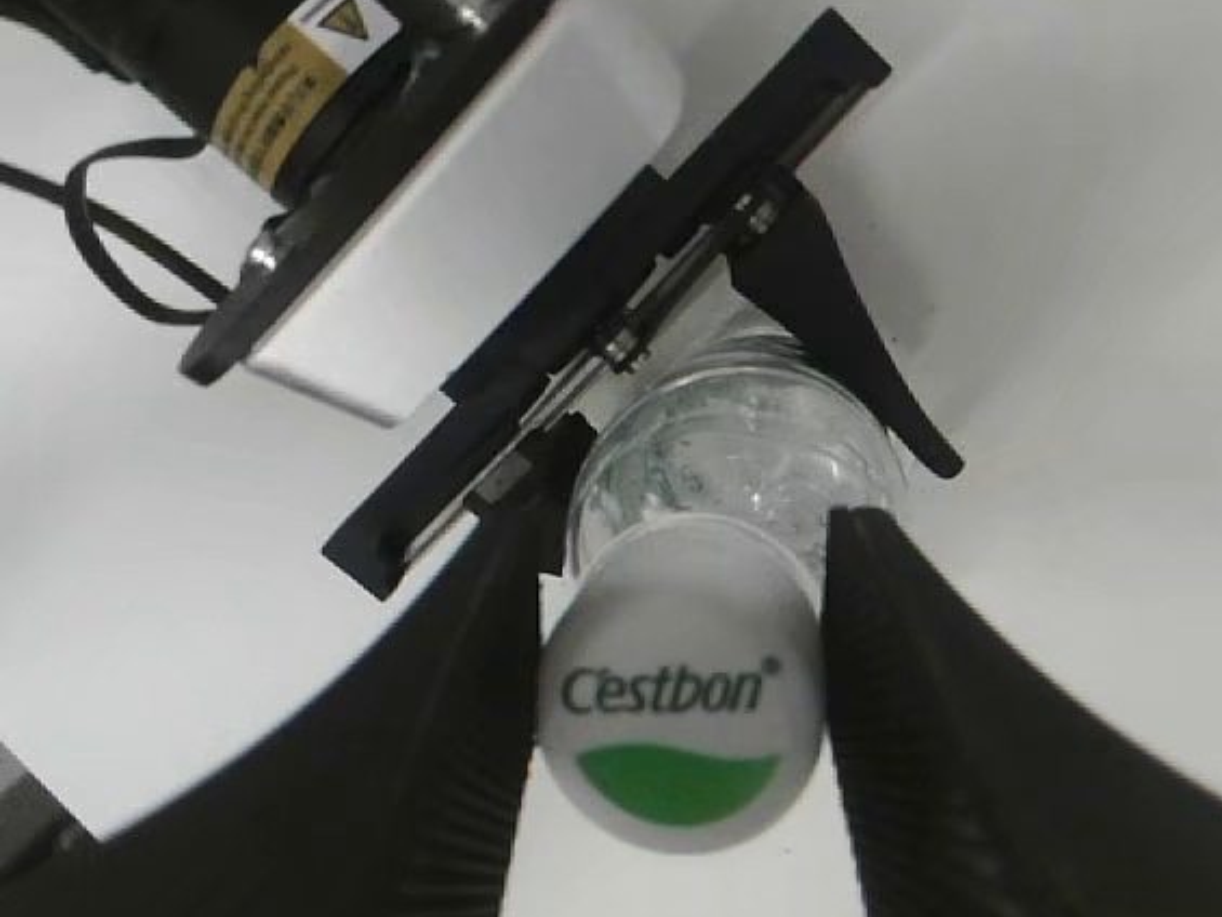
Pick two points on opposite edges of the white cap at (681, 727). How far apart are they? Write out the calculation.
True size ≈ 3.6 cm
Edge pixels: (681, 515), (681, 851)
Size in pixels = 851 − 515 = 336 px
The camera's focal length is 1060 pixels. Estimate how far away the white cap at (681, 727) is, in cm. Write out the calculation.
Distance from the camera = focal length × true size / size in pixels = 1060 × 3.6 / 336 = 11.4 cm
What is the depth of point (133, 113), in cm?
31.9
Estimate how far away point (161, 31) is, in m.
0.21
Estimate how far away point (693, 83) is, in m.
0.31
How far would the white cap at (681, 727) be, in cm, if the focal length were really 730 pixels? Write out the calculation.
Distance from the camera = focal length × true size / size in pixels = 730 × 3.6 / 336 = 7.8 cm
